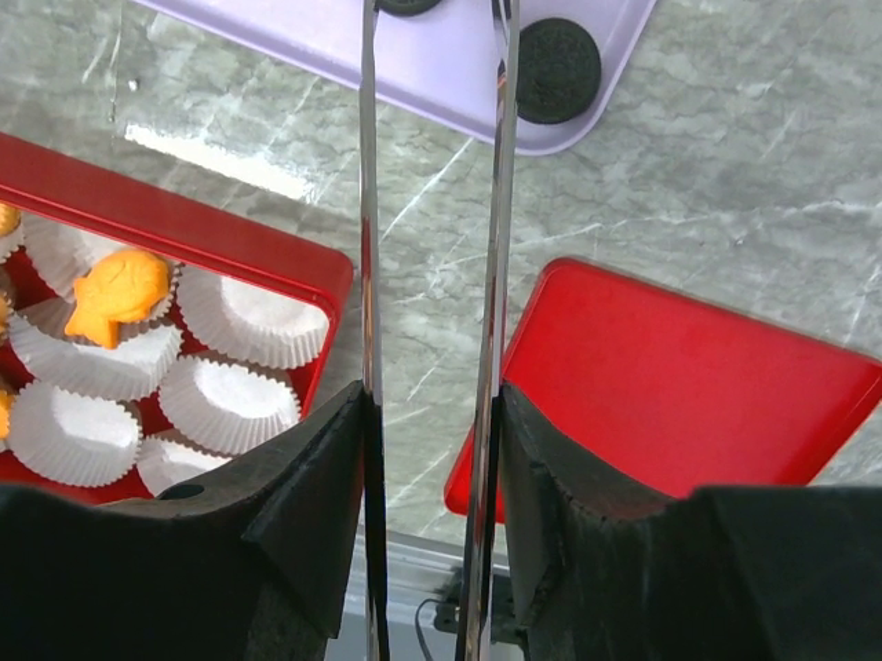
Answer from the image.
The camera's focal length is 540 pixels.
Operator: In the camera image, which side of the black cookie near [558, 76], right or left, is the one nearer the gripper?
Robot: Left
Operator: Would shifting the gripper slightly leftward, as seen by the camera, bring it nearer to the black cookie near [558, 76]?
Robot: No
